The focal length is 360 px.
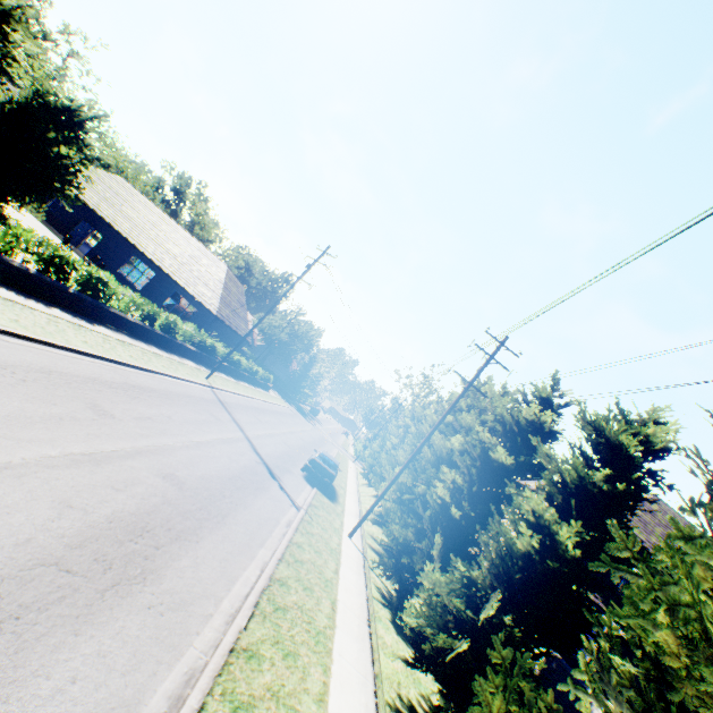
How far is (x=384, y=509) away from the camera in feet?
59.6

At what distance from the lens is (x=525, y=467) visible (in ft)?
44.2

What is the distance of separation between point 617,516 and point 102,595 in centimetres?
1070

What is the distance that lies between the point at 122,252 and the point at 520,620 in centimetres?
3653

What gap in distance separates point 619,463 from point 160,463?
11.3m

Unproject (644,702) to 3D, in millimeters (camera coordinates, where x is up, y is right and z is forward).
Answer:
(-3666, 3050, 3799)

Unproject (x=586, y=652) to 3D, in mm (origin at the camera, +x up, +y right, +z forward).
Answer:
(-3750, 2913, 4549)

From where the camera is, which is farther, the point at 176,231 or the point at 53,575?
the point at 176,231

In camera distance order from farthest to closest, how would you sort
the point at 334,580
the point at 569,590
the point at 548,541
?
the point at 334,580
the point at 548,541
the point at 569,590

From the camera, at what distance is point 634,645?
4060mm

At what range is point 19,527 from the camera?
4.88 m

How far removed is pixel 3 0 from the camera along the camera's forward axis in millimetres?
13284

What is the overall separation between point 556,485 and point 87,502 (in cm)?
1004

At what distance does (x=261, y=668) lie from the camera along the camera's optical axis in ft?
18.7

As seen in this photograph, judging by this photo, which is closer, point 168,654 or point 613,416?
point 168,654

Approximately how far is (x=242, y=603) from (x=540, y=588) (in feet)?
20.5

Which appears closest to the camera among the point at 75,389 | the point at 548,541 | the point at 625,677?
the point at 625,677

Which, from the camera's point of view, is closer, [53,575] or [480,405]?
[53,575]

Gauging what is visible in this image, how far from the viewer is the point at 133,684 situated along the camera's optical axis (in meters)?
4.23

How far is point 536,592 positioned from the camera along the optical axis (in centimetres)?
795

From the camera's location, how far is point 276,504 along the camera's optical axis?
42.7 feet

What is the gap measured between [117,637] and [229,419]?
14.7 meters

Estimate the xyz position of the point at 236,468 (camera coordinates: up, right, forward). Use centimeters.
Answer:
(-409, -438, 1319)
